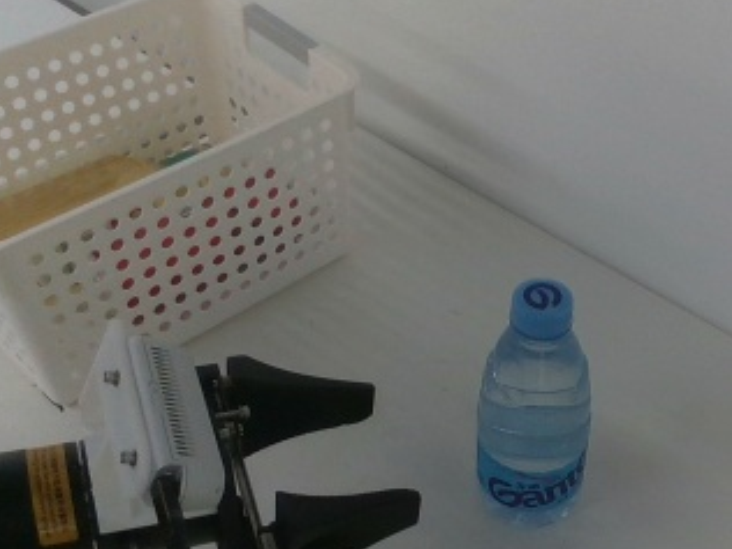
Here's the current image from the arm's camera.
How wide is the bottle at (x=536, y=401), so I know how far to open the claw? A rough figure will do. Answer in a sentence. Side to side, the width of the bottle at (x=536, y=401) is about 6 centimeters.
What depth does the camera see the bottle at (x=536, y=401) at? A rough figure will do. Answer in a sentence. The z-distance from the camera to the bottle at (x=536, y=401) is 55 centimeters.
